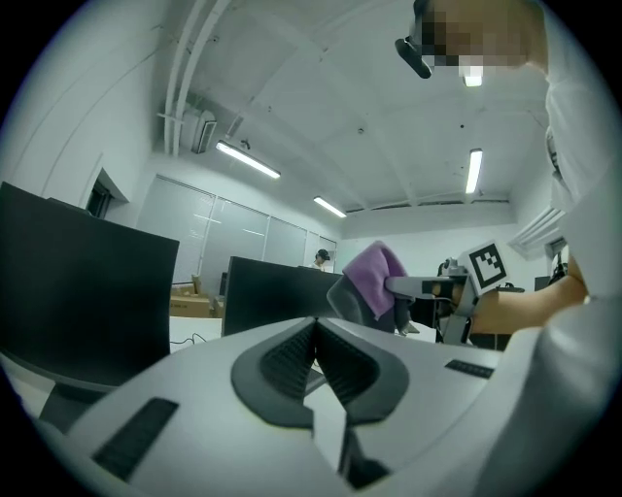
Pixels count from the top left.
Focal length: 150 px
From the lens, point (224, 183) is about 254.2 cm away.
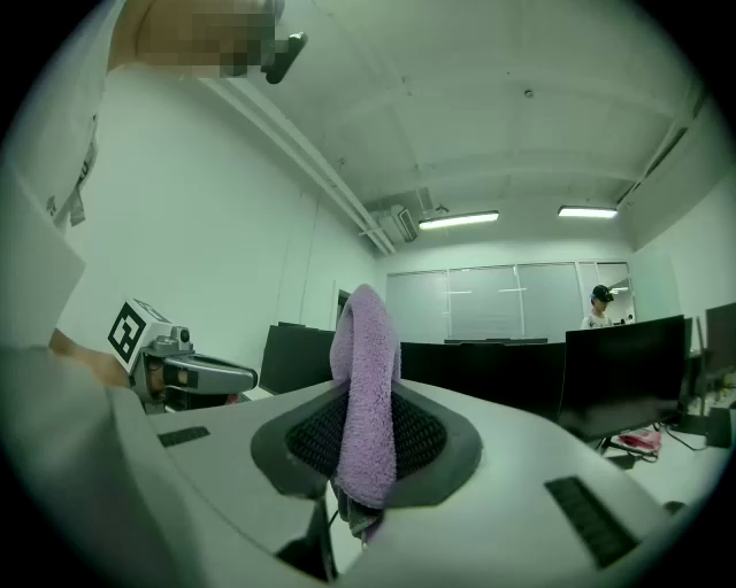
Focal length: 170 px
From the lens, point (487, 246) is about 277.0 cm away.
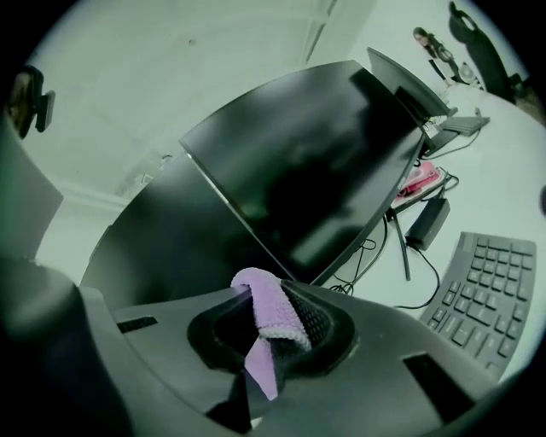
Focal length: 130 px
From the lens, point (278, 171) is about 19.7 cm away.
